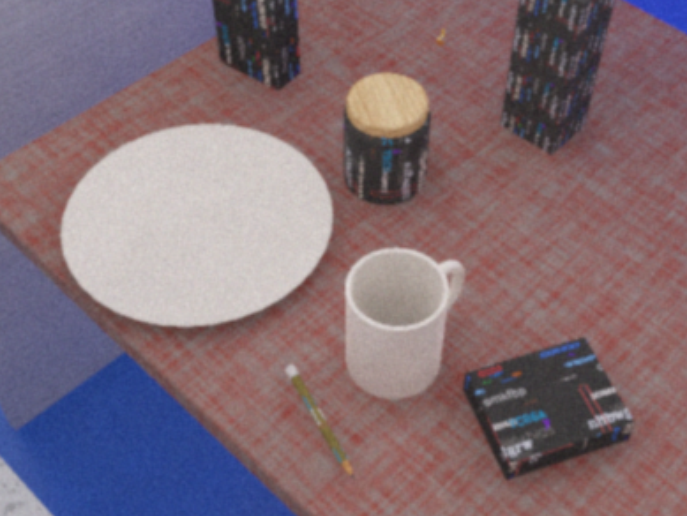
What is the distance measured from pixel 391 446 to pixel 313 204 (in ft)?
0.895

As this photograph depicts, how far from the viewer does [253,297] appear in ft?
3.107

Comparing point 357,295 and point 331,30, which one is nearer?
point 357,295

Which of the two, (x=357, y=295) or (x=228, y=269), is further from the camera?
(x=228, y=269)

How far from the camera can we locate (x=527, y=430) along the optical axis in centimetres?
84.0

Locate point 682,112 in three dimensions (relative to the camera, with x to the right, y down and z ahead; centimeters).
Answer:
(38.0, -16.3, 112.5)

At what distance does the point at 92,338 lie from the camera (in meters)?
1.753

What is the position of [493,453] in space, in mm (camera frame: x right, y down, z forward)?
(126, 164, 857)

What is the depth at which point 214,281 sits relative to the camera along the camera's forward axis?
3.188ft

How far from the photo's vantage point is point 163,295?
0.954 m

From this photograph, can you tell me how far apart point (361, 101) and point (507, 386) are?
30.6 centimetres

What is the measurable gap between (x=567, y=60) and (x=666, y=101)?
0.212 m

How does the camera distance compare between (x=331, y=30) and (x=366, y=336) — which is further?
(x=331, y=30)

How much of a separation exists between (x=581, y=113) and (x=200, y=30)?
66.0cm

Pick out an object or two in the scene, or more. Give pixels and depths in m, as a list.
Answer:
- plate [196,225]: 1.017 m
- box [255,2]: 1.069 m

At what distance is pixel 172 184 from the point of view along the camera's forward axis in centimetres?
105.1

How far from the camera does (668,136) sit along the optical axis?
3.610ft

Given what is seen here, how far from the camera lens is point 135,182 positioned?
1.048 m
